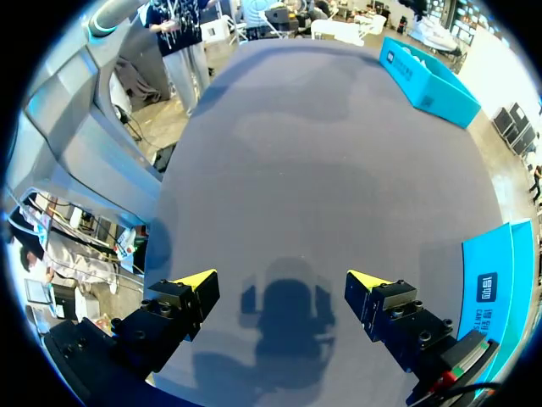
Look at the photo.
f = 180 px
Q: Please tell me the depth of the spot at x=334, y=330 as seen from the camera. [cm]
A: Roughly 20.8 centimetres.
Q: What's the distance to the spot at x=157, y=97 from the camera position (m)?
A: Roughly 1.721 metres.
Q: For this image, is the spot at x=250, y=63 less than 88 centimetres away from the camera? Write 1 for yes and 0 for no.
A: 1
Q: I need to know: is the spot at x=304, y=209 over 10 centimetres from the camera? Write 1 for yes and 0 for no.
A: 1
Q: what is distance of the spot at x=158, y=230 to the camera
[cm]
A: Roughly 27.7 centimetres.
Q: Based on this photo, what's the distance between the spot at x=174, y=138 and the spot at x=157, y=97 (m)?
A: Roughly 1.233 metres.
